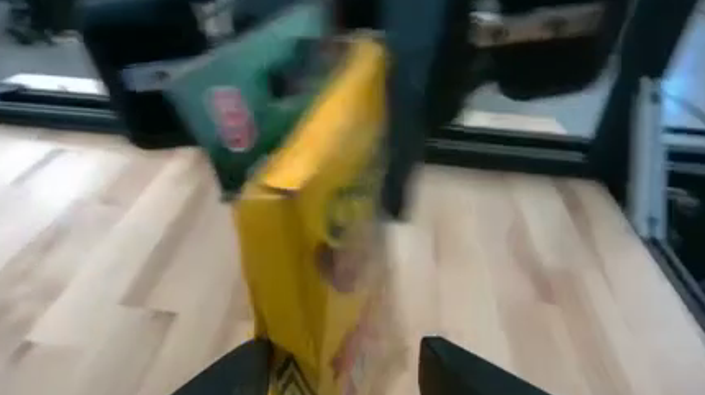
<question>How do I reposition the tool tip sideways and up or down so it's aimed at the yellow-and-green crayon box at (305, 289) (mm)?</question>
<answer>9 left, 18 up</answer>
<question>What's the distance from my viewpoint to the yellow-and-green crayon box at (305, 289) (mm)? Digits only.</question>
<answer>96</answer>
